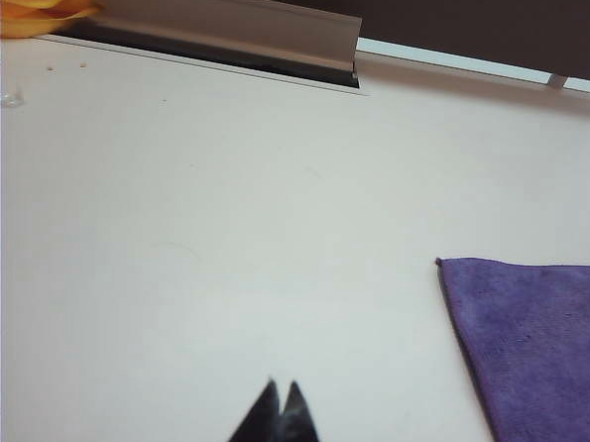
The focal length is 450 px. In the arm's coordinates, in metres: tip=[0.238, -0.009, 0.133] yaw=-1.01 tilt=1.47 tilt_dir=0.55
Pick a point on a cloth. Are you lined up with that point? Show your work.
Cloth: pixel (555, 347)
Where the gripper would land if it went straight down: below the picture
Error right in the picture ≈ 0.148 m
Error up in the picture ≈ 0.108 m
Picture right, in the arm's axes = (cos(yaw), sin(yaw)) = (cos(-1.01), sin(-1.01)) = (0.532, -0.847)
Picture up, in the arm's axes = (-sin(yaw), cos(yaw)) = (0.847, 0.532)
Move = error right × picture right + error up × picture up = 0.148 × (0.532, -0.847) + 0.108 × (0.847, 0.532) = (0.170, -0.068) m
Goal = tip + move = (0.238, -0.009) + (0.170, -0.068) = (0.408, -0.077) m
Distance to move = √(0.170² + (-0.068)²) = 0.183 m
Lined up (within 0.02 m)? 0.183 ≥ 0.02, so no
